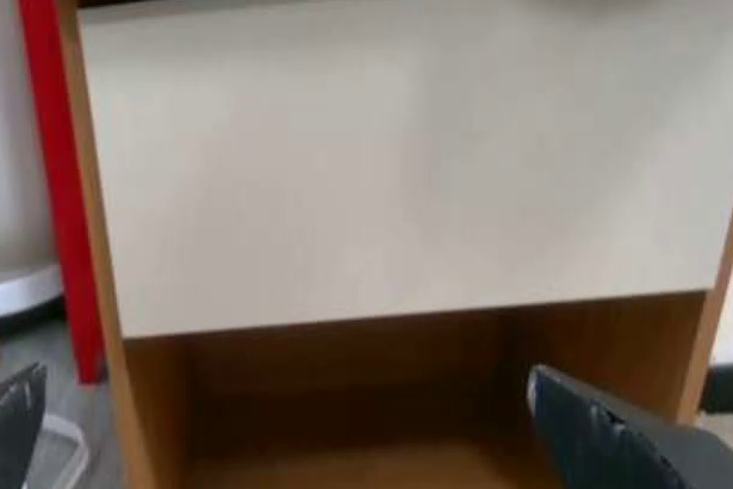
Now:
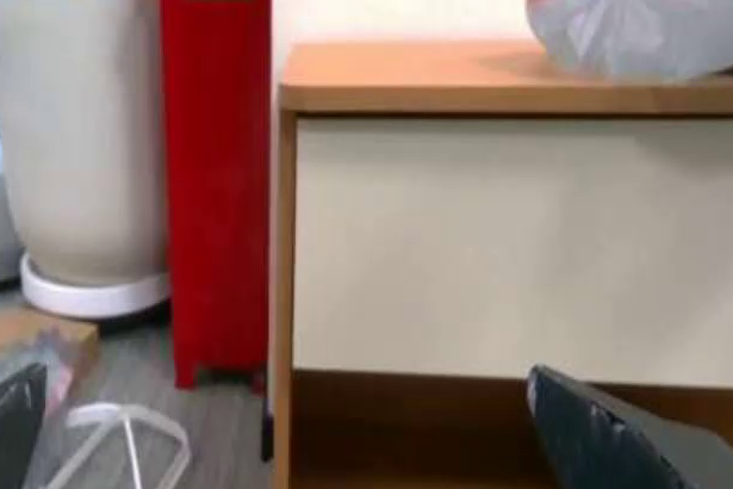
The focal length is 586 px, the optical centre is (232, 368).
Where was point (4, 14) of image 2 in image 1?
out of view
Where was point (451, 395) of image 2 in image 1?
[368, 351]
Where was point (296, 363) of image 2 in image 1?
[126, 330]
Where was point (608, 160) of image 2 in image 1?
[475, 15]
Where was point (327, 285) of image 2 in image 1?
[148, 227]
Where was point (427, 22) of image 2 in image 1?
out of view
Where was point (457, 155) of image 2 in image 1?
[284, 32]
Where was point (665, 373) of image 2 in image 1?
[573, 285]
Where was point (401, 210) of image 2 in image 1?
[224, 115]
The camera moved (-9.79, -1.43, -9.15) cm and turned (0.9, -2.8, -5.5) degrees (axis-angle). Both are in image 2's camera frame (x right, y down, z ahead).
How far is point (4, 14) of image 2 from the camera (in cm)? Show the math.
Match in image 1: out of view, so can't triangulate
Depth ≈ 93.8 cm
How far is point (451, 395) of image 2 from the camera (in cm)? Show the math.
Match in image 1: (368, 351)
Lens distortion: small
With the camera's turn undone = (368, 351) rotated by (-0.9, 2.8, 5.5) degrees = (399, 375)
Shift in x = 399 − 451 = -52 px
Pixels from centre = 399 − 232 = 167 px
Depth = (focal length × move right − pixels from centre × move ahead) / shift = (586 × (-9.79) − 167 × (-9.15)) / (-52) = (-5736.94 − (-1528.05)) / (-52) = -4208.89 / (-52) = 80.9 cm
